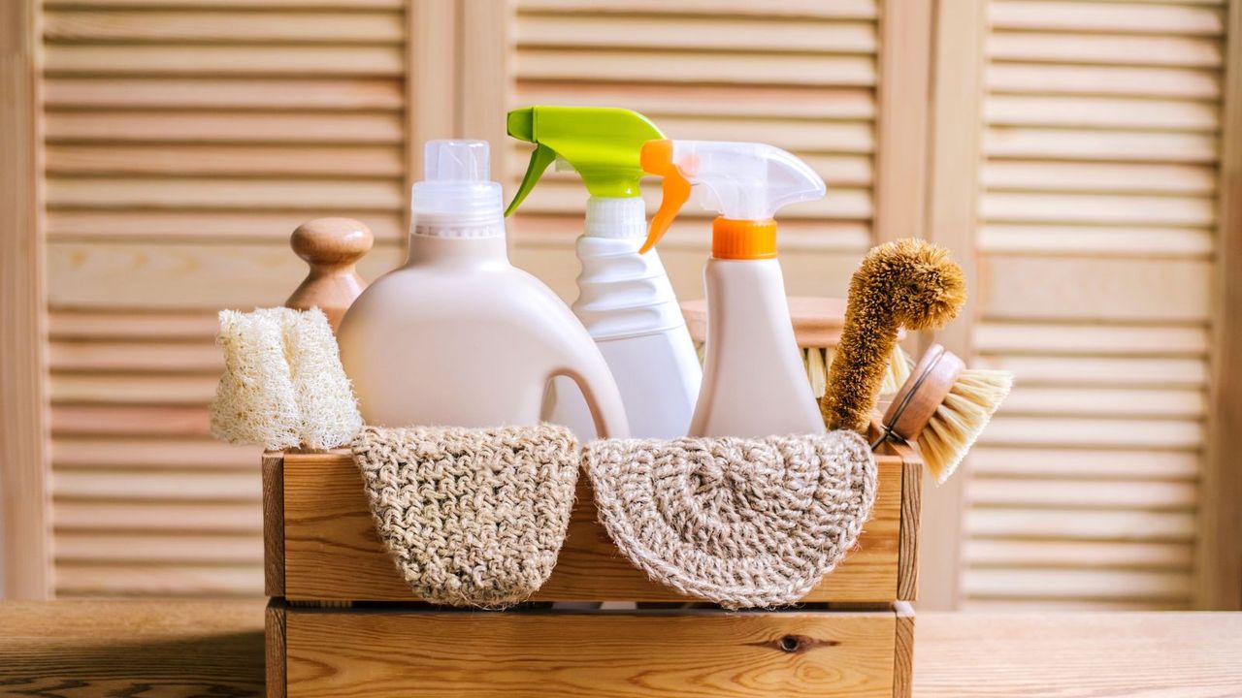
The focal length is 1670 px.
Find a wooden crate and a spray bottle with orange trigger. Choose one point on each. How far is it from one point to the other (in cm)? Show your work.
Wooden crate: pixel (586, 561), depth ≈ 90.9 cm
Spray bottle with orange trigger: pixel (740, 282), depth ≈ 91.1 cm
Difference across the image ≈ 17.4 cm
Depth difference = 91.1 − 90.9 = 0.2 cm
Distance = √(difference across the image² + depth difference²) = √(17.4² + 0.2²) = 17.4 cm
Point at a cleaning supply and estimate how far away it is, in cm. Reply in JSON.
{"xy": [615, 269], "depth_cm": 98.0}
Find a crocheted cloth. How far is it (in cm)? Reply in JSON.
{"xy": [735, 511], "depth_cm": 89.2}
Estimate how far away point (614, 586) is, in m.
0.912
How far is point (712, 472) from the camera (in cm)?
88.7
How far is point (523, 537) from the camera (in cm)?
87.2
